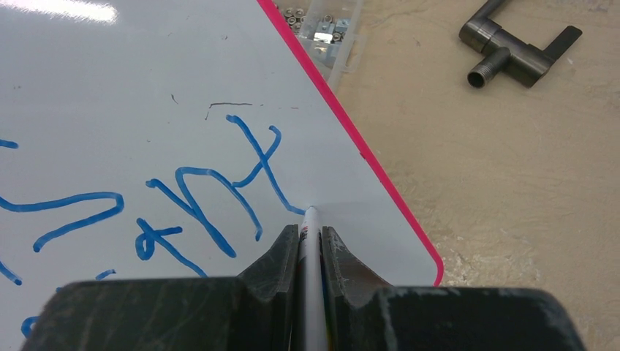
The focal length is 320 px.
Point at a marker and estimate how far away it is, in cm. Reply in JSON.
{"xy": [311, 325], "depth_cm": 8.0}
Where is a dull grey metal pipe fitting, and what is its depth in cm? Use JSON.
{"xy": [515, 58], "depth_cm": 28.9}
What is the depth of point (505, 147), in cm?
29.2
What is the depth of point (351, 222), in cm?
19.3
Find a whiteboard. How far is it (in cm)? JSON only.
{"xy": [179, 135], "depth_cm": 14.2}
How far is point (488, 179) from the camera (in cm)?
28.7
